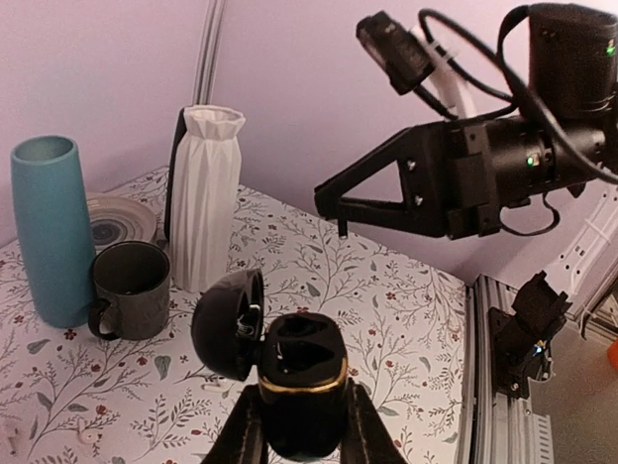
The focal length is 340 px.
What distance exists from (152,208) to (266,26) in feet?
1.44

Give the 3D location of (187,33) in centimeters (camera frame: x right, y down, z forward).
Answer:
(-25.4, -41.9, 59.7)

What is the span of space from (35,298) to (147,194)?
13.81 inches

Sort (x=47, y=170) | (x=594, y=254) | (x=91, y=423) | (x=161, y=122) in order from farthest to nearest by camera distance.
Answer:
(x=161, y=122) → (x=594, y=254) → (x=91, y=423) → (x=47, y=170)

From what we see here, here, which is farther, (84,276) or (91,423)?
(84,276)

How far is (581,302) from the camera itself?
595 mm

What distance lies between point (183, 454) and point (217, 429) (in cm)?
4.5

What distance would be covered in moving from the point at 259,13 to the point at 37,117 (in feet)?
1.58

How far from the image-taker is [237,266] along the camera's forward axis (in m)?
0.52

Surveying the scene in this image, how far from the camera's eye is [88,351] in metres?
0.32

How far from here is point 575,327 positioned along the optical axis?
0.58 metres

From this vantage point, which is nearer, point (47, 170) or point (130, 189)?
point (47, 170)

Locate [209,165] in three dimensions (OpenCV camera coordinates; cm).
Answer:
(-10.6, -7.1, 34.6)

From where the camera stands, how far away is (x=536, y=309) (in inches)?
16.03

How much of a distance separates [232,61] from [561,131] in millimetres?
691

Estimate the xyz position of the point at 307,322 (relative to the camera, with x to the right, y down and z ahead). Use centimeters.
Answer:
(0.0, 2.5, 9.2)

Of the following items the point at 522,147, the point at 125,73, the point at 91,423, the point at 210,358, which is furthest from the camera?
the point at 125,73

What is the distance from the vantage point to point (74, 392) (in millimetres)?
270

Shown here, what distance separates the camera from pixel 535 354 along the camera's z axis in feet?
1.56

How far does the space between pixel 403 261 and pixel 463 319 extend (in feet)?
0.55

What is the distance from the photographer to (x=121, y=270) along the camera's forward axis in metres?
0.36

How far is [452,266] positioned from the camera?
0.70 metres
